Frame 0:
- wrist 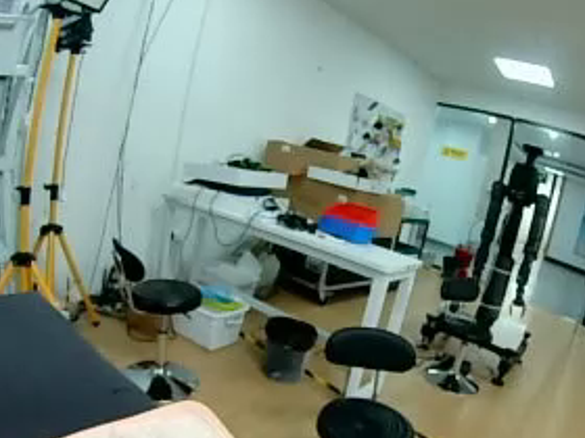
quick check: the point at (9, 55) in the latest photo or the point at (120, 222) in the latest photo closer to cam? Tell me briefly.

The point at (9, 55) in the latest photo, I think.

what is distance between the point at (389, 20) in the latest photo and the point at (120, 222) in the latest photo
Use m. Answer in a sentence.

I'd say 2.63 metres.

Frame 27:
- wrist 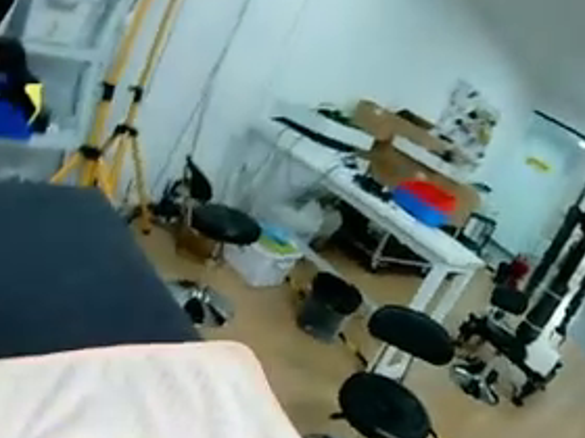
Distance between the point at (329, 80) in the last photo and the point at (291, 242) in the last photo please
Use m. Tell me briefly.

Straight line: 1.20 metres.

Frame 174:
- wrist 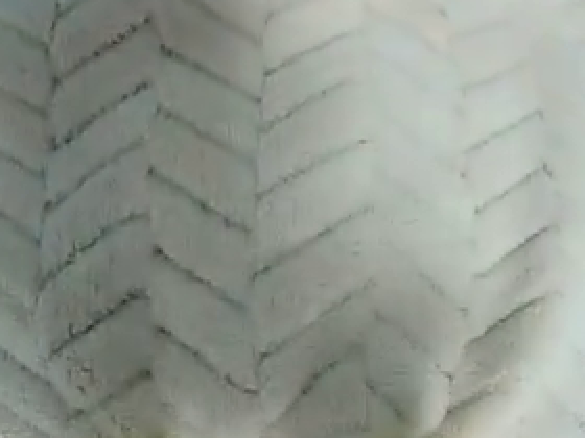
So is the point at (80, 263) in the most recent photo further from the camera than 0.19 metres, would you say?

nope

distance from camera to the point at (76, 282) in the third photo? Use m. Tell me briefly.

Maybe 0.09 metres.

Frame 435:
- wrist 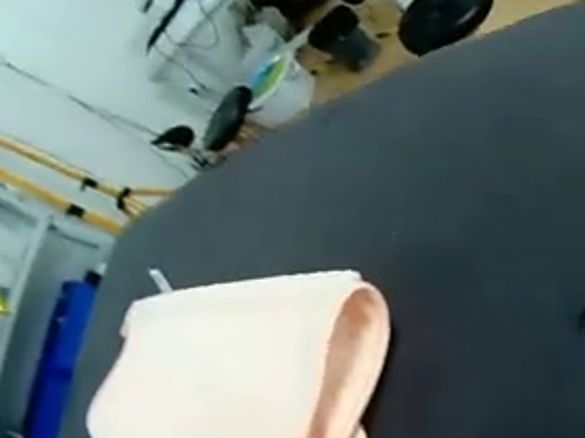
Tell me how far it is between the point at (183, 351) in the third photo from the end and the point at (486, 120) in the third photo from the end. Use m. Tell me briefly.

Close to 4.12 metres.

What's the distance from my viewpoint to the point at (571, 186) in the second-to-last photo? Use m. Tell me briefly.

0.11 metres, roughly.

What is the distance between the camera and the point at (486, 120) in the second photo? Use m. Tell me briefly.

About 3.91 metres.

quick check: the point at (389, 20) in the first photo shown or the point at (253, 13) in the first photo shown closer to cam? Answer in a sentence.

The closer one is the point at (253, 13) in the first photo shown.

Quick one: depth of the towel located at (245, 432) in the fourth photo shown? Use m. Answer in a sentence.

I'd estimate 0.21 metres.

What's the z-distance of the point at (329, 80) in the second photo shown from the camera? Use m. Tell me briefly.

2.81 metres or so.

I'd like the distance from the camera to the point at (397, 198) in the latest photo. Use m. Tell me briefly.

About 0.26 metres.

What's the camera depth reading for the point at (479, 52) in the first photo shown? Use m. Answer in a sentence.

It's about 3.48 metres away.

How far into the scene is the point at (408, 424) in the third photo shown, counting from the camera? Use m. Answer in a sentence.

Its depth is about 0.09 metres.

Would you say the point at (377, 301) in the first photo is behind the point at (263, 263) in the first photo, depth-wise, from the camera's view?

nope

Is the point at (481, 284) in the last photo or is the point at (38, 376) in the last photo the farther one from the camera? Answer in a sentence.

The more distant is the point at (38, 376) in the last photo.

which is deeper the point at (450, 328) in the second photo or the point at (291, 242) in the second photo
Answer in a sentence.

The point at (450, 328) in the second photo sits farther back.

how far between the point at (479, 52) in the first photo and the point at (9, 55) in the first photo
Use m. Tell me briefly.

Best guess: 3.49 metres.

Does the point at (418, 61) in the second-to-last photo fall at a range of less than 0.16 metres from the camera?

yep

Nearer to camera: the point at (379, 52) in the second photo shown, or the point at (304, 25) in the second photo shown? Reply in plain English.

Looks like the point at (304, 25) in the second photo shown.

